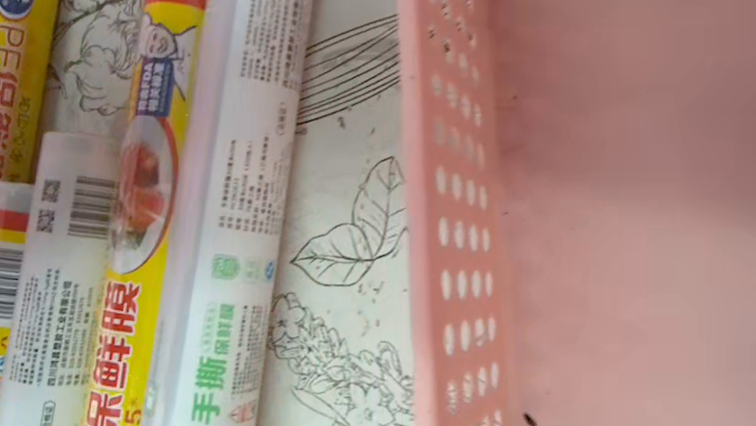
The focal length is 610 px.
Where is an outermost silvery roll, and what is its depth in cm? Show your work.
Pixel: (199, 424)
Endpoints: (178, 195), (284, 211)
Size in the image = sqrt((284 - 178)**2 + (211 - 195)**2) = 107 px
True size ~ 4.6 cm
Depth = focal length * true size / size in the image = 610 * 4.6 / 107 = 26.2 cm
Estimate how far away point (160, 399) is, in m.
0.247
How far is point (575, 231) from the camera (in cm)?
23.1
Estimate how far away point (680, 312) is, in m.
0.212
